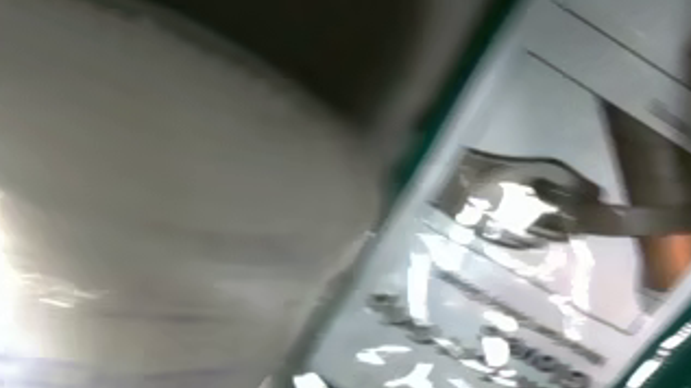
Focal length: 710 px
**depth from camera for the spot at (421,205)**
Approx. 14.1 cm

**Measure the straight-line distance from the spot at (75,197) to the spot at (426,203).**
Approx. 6.9 cm

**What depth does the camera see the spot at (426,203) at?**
Approx. 14.0 cm

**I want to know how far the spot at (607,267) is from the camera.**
Approx. 13.7 cm

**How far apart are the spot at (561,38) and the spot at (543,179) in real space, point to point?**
Approx. 2.6 cm

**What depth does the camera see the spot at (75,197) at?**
Approx. 9.3 cm

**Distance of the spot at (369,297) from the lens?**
Approx. 15.1 cm

